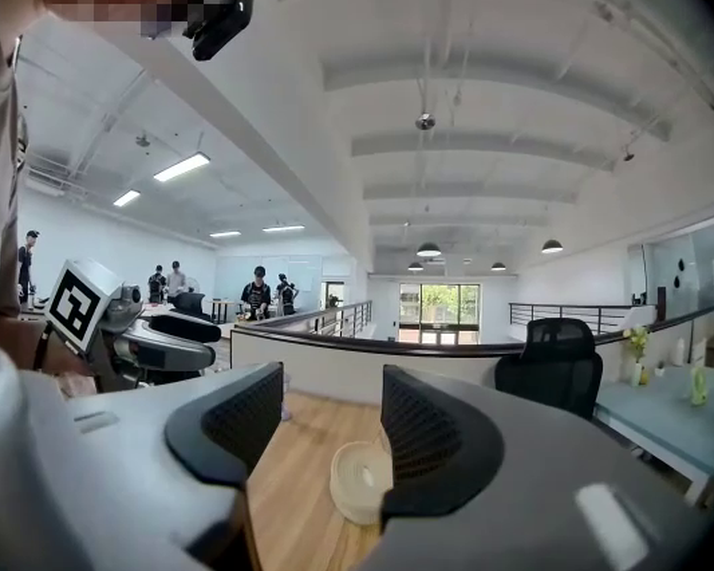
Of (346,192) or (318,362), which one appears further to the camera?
(346,192)

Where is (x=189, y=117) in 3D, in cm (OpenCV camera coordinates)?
(-233.1, -240.9, 171.7)

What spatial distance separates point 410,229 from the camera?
240.73 inches

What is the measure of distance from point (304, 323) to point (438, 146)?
3446 mm

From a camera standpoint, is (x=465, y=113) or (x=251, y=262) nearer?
(x=465, y=113)

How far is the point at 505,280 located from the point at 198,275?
984.2 cm

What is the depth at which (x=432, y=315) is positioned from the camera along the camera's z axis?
20.731 feet

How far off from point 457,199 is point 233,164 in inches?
198.78

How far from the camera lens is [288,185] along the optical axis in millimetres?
1583

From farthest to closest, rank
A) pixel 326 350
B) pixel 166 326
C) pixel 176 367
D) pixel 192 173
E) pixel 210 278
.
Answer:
1. pixel 210 278
2. pixel 192 173
3. pixel 326 350
4. pixel 166 326
5. pixel 176 367

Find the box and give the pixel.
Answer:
(358, 483)

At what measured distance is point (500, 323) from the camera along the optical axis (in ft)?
19.083

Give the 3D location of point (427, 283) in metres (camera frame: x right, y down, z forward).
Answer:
(2.285, -0.050, 6.426)

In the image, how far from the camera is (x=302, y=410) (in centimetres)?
74.9

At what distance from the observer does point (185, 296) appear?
1.354 meters

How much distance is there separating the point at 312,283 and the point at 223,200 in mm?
3406

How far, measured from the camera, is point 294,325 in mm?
1861

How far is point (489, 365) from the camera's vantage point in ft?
2.610
